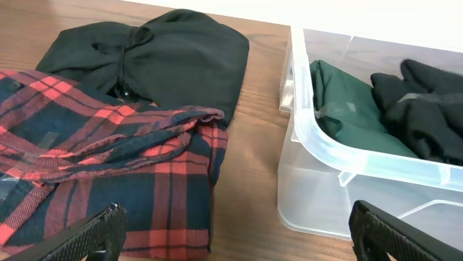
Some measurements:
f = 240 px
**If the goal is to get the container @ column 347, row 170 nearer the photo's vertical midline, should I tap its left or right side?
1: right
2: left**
1

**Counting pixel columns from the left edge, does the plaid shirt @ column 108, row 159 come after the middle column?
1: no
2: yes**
1

